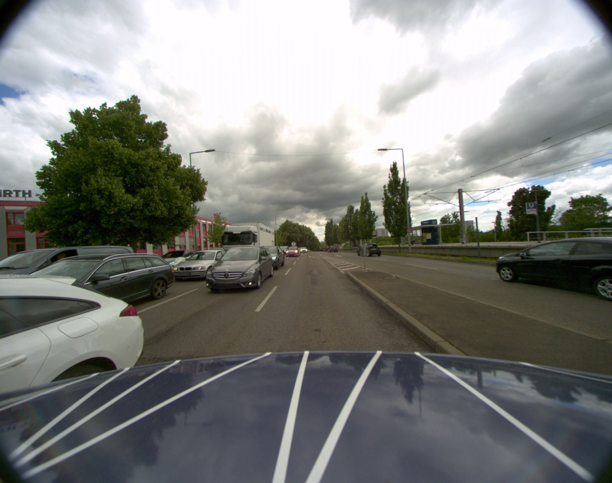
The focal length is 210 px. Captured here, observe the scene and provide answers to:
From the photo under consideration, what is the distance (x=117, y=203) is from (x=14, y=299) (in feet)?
38.8

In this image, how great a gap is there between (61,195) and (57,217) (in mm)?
3467

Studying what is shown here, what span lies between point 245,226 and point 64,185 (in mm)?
10968

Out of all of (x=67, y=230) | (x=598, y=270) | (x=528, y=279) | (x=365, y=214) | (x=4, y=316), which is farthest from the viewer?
(x=365, y=214)

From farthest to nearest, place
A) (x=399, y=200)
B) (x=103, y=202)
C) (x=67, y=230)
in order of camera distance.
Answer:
(x=399, y=200) > (x=67, y=230) > (x=103, y=202)

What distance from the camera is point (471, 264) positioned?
512 inches

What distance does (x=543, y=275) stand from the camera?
6.18m

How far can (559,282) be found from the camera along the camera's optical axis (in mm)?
5805

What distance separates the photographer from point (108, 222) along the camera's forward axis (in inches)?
468

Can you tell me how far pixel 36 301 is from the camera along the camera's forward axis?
177 cm

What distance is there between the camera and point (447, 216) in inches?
1764

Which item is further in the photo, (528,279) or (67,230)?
(67,230)

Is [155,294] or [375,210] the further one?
[375,210]

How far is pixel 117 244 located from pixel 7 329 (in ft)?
55.8

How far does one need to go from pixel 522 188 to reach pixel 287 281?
5296cm

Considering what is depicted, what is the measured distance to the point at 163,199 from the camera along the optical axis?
13.5 metres

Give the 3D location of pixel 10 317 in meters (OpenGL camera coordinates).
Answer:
(-2.10, -0.52, -1.52)

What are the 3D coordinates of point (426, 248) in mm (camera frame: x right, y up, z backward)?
(15985, -585, -28854)

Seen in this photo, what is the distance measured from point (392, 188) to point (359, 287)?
2060 centimetres

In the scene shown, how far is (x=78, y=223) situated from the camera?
42.8 ft

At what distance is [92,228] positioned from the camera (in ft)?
39.7

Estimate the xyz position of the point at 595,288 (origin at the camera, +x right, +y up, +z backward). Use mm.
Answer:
(6791, -1061, -5071)

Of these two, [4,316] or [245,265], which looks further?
[245,265]
